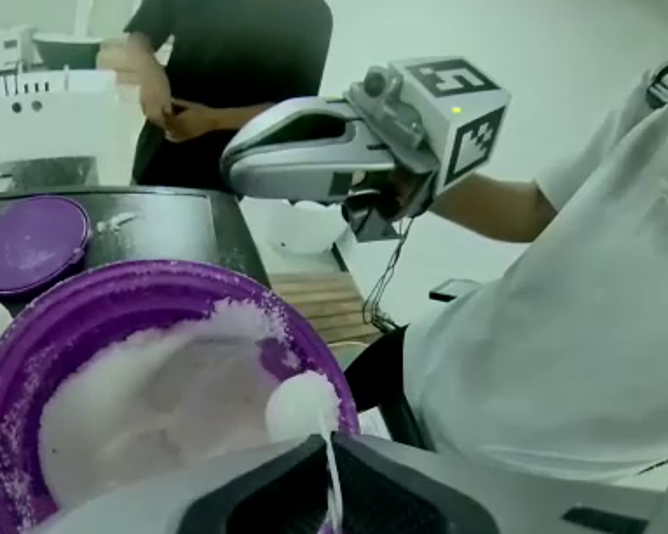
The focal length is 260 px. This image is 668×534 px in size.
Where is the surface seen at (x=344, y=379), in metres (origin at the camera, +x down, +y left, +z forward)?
(0.060, -0.006, 0.132)

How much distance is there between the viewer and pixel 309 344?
0.445 feet

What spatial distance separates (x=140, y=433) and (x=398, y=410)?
0.33 meters

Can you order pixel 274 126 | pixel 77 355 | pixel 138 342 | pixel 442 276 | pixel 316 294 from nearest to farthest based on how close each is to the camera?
1. pixel 77 355
2. pixel 138 342
3. pixel 274 126
4. pixel 442 276
5. pixel 316 294

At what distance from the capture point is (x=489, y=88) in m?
0.15

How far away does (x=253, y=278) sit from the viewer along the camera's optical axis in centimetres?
34.9

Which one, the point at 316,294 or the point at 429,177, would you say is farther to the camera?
the point at 316,294

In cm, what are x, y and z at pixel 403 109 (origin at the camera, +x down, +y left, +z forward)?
(-10.7, -4.7, 16.6)

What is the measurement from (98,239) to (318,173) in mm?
320

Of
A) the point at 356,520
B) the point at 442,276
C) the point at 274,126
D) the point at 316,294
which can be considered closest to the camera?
the point at 356,520

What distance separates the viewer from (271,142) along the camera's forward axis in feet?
0.53

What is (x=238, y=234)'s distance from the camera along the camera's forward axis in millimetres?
393

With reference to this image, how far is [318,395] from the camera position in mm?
125

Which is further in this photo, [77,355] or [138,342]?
[138,342]

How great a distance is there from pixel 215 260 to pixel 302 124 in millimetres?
234

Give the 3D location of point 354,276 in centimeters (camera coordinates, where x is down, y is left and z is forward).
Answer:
(7.2, -16.1, 201.7)

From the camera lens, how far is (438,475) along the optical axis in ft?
0.20

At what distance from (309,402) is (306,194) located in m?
0.12

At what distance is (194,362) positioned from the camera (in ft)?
0.49

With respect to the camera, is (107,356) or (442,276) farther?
(442,276)

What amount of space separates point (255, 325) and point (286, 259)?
181.6cm

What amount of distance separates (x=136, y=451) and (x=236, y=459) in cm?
10.0

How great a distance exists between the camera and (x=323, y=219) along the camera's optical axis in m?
1.89
